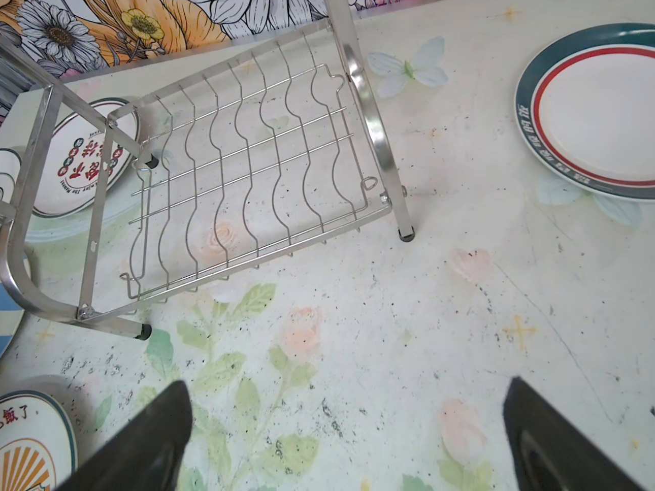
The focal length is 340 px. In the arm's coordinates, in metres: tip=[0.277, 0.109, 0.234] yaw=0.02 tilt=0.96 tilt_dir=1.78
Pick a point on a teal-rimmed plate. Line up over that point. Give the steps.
Teal-rimmed plate: at (642, 110)
Where the gripper would land: (418, 391)
Gap right in the image ≈ 0.242 m
Gap up in the image ≈ 0.234 m
Image right, in the arm's axes = (cos(yaw), sin(yaw)) = (cos(0.02), sin(0.02)) = (1.000, 0.020)
Image up, in the arm's axes = (-sin(yaw), cos(yaw)) = (-0.020, 1.000)
Move = gap right × image right + gap up × image up = 0.242 × (1.000, 0.020) + 0.234 × (-0.020, 1.000) = (0.237, 0.239) m
Target = tip + move = (0.277, 0.109) + (0.237, 0.239) = (0.514, 0.348) m
Distance to move = √(0.237² + 0.239²) = 0.337 m
Lined up to begin with (within 0.02 m)? 0.337 ≥ 0.02, so no
